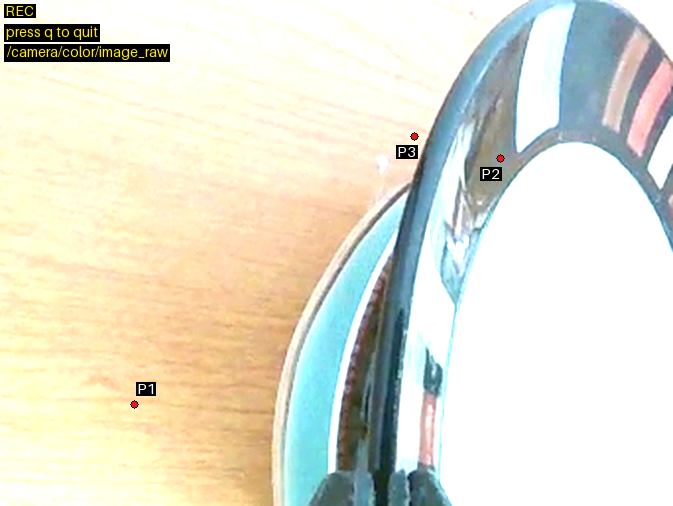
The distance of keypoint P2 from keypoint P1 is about 0.112m.
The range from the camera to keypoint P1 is 0.202m.
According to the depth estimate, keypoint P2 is 0.166m from the camera.
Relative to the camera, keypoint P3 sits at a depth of 0.252m.
